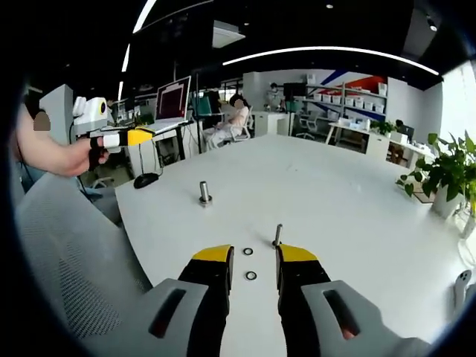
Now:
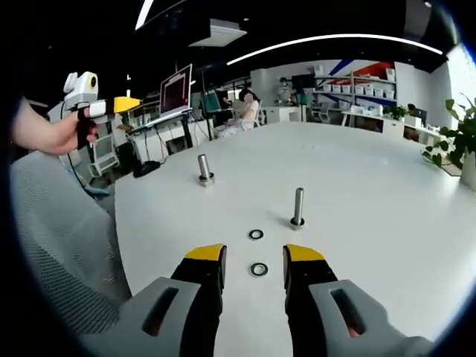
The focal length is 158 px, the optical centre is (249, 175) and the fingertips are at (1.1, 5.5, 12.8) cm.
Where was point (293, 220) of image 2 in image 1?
[274, 243]
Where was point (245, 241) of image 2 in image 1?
[240, 256]
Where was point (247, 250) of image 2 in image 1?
[241, 262]
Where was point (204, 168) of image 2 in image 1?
[205, 192]
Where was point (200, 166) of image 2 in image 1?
[201, 190]
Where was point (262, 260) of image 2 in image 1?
[253, 269]
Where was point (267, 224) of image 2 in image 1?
[256, 244]
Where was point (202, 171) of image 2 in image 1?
[202, 194]
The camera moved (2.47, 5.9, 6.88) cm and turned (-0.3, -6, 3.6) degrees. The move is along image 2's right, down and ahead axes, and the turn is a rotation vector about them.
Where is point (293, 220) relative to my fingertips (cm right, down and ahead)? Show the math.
In image 1: (274, 243)
Lens distortion: too large to triangulate
Depth by eye ≈ 19.3 cm
Right of the camera ≈ 5.7 cm
Down from the camera ≈ 5.8 cm
From the fingertips = (right, down, depth) − fingertips = (5.7, 5.8, 19.3) − (1.1, 5.5, 12.8) = (4.6, 0.3, 6.5) cm
Between the fingers? no
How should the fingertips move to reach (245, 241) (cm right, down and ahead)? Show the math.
In image 1: (240, 256)
Lens distortion: small
With the camera's turn undone = (240, 256) rotated by (0.3, 6, -3.6) degrees = (262, 255)
Disparity in x = 262 − 245 = 17 px
Pixels from centre = 262 − 249 = 13 px
Depth = (focal length × move right − pixels from centre × move ahead) / disparity = (158 × 2.47 − 13 × 6.88) / 17 = (390.26 − 89.44) / 17 = 300.82 / 17 = 17.7 cm
Right of the camera ≈ -0.4 cm
Down from the camera ≈ 7.8 cm
From the fingertips = (right, down, depth) − fingertips = (-0.4, 7.8, 17.7) − (1.1, 5.5, 12.8) = (-1.5, 2.3, 4.9) cm
Between the fingers? no
